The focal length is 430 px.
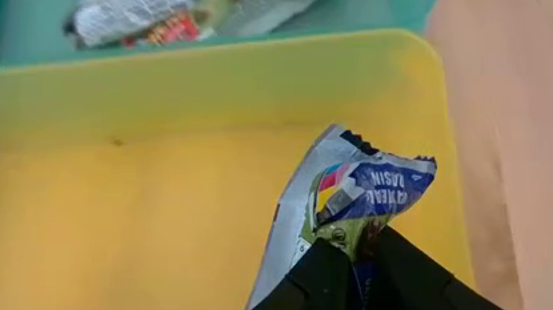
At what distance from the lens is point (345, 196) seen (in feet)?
0.301

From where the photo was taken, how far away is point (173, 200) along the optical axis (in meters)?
0.232

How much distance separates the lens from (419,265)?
77 mm

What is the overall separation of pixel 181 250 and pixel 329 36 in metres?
0.129

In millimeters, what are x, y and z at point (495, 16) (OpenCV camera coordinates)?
(123, -78, 239)

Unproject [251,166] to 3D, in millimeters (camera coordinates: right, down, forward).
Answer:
(-13, 7, 231)

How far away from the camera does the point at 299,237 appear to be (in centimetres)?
9.7

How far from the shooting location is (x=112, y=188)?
23.9 centimetres

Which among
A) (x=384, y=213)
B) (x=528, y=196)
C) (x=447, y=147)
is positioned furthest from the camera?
(x=528, y=196)

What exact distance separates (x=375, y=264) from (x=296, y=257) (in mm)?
21

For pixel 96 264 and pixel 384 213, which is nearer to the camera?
pixel 384 213

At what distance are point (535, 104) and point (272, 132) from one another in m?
0.139

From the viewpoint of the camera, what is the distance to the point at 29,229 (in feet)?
0.777

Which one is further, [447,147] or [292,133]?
[292,133]

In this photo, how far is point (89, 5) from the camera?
0.795 feet

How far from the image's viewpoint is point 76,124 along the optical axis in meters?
0.238

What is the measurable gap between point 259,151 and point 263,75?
51 millimetres
